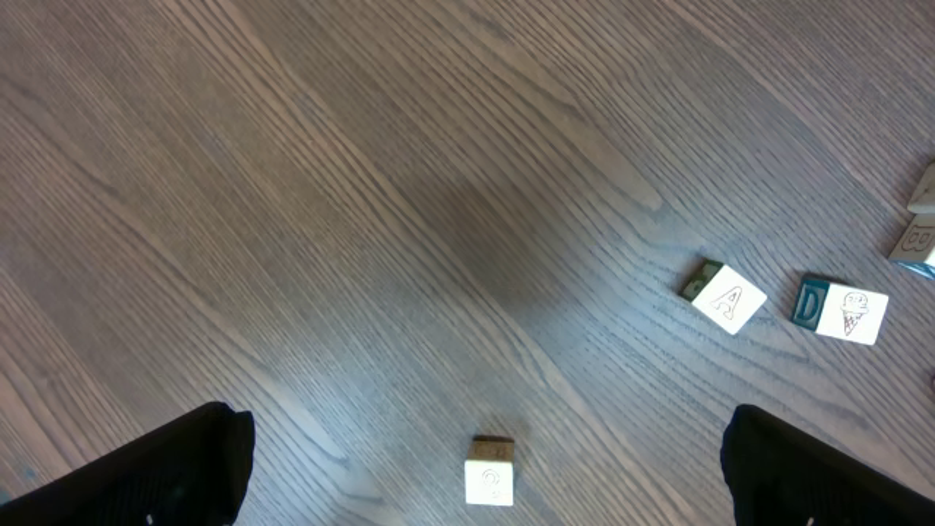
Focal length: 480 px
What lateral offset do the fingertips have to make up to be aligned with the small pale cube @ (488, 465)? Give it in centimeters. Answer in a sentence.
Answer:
Lining my fingers up with the small pale cube @ (488, 465) takes a sideways move of 1.3 cm right.
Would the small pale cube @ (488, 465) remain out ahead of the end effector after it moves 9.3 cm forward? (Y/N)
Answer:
Y
